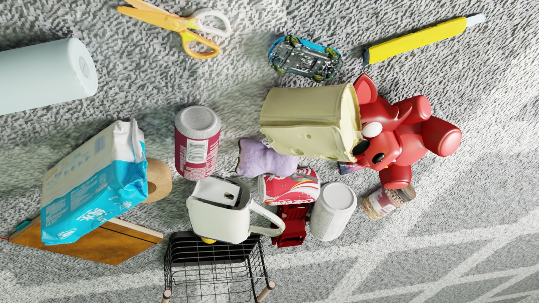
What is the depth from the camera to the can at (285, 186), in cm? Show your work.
Edge pixels: (258, 189), (320, 184)
True span parallel to the image plane ~ 11.5 cm
Apparent span = sqrt((320 - 258)**2 + (189 - 184)**2) = 62 px
Focal length ~ 390 px
Depth = focal length * true span / apparent span = 390 * 11.5 / 62 = 72.3 cm
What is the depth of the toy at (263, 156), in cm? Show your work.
Edge pixels: (238, 156), (298, 163)
True span parallel to the image plane ~ 9.6 cm
Apparent span = sqrt((298 - 238)**2 + (163 - 156)**2) = 60 px
Depth = focal length * true span / apparent span = 390 * 9.6 / 60 = 62.4 cm
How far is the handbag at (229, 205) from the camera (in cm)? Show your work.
Edge pixels: (189, 220), (282, 220)
True span parallel to the image plane ~ 17.0 cm
Apparent span = 282 - 189 = 93 px
Depth = focal length * true span / apparent span = 390 * 17.0 / 93 = 71.3 cm
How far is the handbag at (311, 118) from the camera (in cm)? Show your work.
Edge pixels: (259, 122), (361, 122)
True span parallel to the image plane ~ 14.0 cm
Apparent span = 361 - 259 = 102 px
Depth = focal length * true span / apparent span = 390 * 14.0 / 102 = 53.5 cm
